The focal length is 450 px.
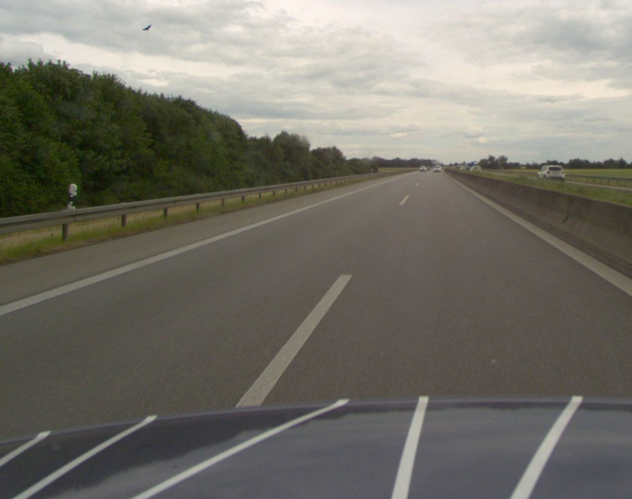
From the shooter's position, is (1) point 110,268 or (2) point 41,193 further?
(2) point 41,193

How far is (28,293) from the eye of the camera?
25.9 ft

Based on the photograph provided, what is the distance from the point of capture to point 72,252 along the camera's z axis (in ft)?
36.7

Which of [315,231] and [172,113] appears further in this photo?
[172,113]

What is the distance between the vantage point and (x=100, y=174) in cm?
5007

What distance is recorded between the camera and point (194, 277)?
8075 millimetres

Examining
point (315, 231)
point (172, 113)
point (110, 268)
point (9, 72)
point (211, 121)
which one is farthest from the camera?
point (211, 121)

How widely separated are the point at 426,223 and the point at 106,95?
49.6m

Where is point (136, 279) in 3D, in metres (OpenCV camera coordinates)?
(-2.67, 0.40, 8.26)

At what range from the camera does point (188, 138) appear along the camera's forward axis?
66409 millimetres

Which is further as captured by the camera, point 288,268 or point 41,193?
point 41,193

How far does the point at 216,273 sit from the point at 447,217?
8072 millimetres

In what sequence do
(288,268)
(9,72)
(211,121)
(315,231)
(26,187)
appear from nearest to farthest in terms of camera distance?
(288,268), (315,231), (26,187), (9,72), (211,121)

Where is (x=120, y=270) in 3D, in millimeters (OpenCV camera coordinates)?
(-3143, 275, 8971)

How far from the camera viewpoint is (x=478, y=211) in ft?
49.3

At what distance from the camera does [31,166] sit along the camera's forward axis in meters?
40.7

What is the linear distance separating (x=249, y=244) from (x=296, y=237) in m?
1.26

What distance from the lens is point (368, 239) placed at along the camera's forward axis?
1063cm

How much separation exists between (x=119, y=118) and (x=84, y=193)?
30.2 ft

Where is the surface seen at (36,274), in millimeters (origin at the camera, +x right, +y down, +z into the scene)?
(-4463, 306, 9162)

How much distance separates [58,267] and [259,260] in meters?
3.63

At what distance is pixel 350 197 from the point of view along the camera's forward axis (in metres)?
24.1

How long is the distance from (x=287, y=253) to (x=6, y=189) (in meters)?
35.0
